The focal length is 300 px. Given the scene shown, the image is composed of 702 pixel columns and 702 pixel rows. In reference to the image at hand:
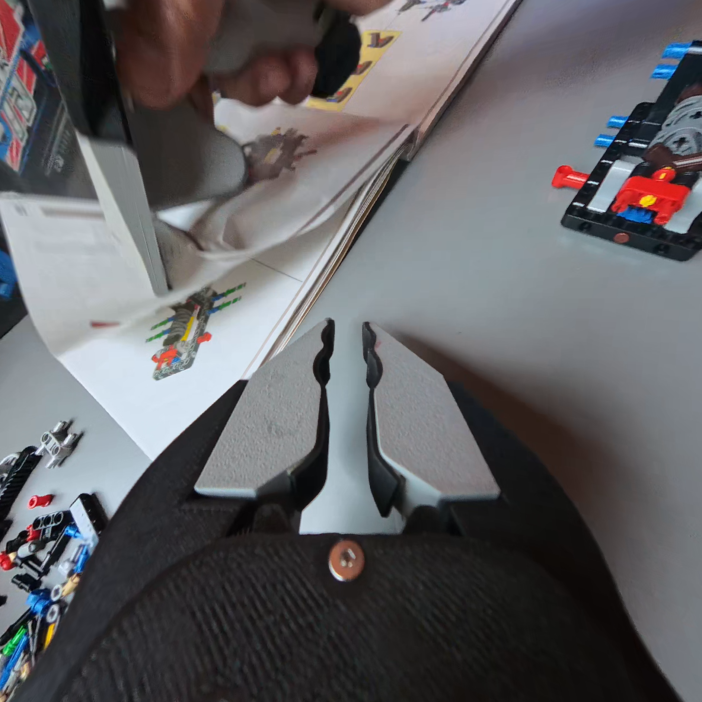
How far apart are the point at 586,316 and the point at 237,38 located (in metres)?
0.200

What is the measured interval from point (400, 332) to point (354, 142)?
133 millimetres

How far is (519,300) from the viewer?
15.6 centimetres

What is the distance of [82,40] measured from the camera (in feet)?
0.281

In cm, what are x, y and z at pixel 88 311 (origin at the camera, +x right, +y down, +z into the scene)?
(-13.2, -1.9, 14.9)

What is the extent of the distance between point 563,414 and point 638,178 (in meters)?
0.110

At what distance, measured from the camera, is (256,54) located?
0.443ft

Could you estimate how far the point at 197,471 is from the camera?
6.7 cm

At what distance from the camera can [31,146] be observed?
0.701 feet

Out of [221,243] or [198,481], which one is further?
[221,243]

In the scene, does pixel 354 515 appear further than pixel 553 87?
No

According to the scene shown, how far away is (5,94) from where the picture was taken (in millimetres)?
194

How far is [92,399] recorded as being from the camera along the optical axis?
21.1cm

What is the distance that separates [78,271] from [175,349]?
2.94 inches

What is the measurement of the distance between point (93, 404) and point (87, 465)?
0.042 meters

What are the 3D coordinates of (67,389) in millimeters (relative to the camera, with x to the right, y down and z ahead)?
(-210, 29, 221)

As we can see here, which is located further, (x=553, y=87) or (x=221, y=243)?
(x=553, y=87)

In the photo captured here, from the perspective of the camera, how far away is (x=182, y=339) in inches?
8.15

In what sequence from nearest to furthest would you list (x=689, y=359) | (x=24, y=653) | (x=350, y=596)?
(x=350, y=596) → (x=689, y=359) → (x=24, y=653)

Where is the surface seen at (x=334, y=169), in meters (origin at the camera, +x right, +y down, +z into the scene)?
(-0.011, -0.115, 0.191)

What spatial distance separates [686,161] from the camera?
0.426 feet

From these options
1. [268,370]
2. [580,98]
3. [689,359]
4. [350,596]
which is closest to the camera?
[350,596]

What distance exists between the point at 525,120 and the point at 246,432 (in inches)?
9.85
